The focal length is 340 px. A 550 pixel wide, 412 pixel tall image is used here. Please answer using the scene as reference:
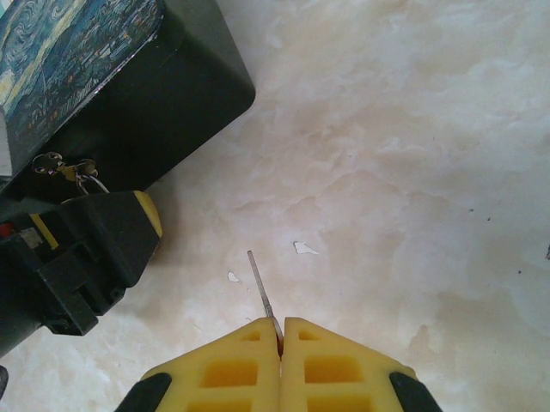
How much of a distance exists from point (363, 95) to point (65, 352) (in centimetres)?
31.6

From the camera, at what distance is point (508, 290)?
143mm

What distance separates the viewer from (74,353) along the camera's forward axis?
284 millimetres

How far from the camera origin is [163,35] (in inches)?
6.50

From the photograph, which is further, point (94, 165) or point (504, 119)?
point (94, 165)

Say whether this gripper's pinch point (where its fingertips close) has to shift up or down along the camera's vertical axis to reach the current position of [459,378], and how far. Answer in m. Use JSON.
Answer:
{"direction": "down", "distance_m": 0.038}

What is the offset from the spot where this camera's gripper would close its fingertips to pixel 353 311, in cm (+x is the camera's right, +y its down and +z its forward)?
(4.0, 1.7, 8.1)

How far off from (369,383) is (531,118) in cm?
15.2

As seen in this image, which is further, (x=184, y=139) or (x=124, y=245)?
(x=184, y=139)

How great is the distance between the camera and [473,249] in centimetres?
15.2

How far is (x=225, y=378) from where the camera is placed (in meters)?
0.07

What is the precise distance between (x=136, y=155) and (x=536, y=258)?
23.2cm

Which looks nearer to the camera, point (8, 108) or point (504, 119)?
point (504, 119)

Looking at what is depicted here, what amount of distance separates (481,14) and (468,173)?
0.277ft

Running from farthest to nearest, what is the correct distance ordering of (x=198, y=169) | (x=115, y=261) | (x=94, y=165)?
(x=198, y=169)
(x=94, y=165)
(x=115, y=261)

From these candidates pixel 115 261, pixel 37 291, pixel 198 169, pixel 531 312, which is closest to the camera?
pixel 531 312

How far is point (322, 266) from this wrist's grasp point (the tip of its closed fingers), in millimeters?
98

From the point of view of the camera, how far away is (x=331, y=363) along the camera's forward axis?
71 millimetres

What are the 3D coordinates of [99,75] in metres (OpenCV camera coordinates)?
(-0.095, -0.072, 0.181)

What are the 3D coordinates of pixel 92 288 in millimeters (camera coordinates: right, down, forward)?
(-96, 42, 177)

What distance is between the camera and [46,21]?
0.23m

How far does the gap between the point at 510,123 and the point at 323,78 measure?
10.5cm

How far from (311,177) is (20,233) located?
154 mm

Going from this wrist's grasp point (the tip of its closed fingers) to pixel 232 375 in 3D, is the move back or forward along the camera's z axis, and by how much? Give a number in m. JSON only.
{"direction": "back", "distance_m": 0.021}

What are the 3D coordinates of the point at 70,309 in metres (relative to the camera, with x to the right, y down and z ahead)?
(-0.101, 0.049, 0.165)

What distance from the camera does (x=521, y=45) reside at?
159mm

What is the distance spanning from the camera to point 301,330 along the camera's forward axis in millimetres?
82
